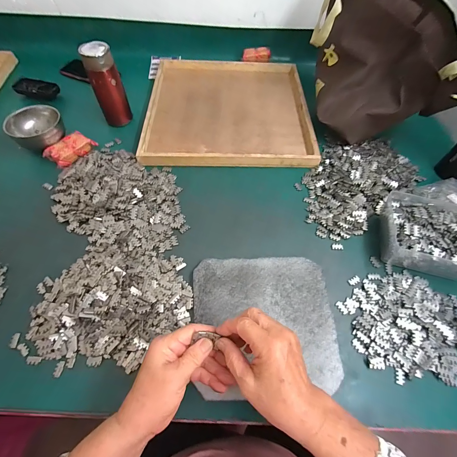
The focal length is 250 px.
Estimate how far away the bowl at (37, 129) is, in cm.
56.7
